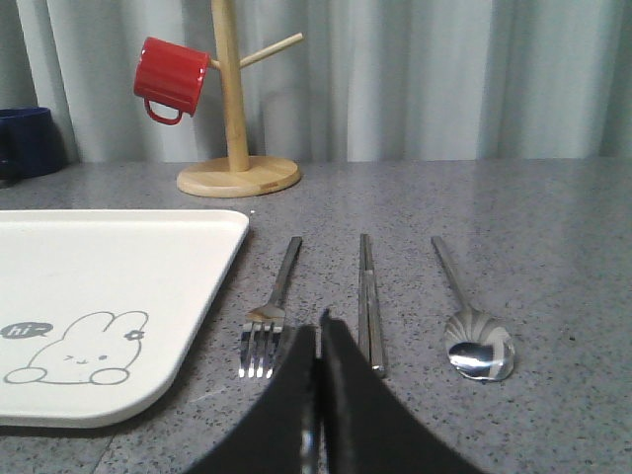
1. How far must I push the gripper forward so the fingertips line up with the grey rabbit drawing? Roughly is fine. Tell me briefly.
The grey rabbit drawing: 139 mm.
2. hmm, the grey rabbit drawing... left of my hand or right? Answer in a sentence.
That's left.
